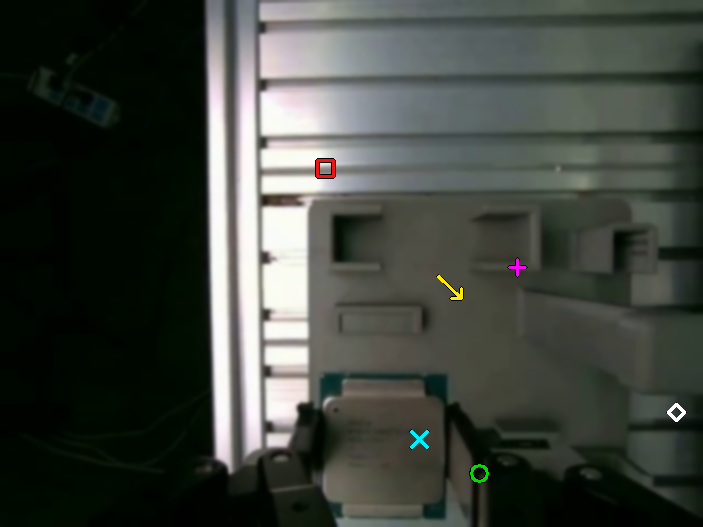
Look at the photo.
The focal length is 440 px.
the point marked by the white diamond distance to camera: 298 mm
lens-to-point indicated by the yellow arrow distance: 292 mm
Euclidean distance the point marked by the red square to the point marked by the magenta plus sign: 142 mm
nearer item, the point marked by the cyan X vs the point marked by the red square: the point marked by the cyan X
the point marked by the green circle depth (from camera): 115 mm
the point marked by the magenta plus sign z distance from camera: 256 mm
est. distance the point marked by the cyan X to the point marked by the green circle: 36 mm
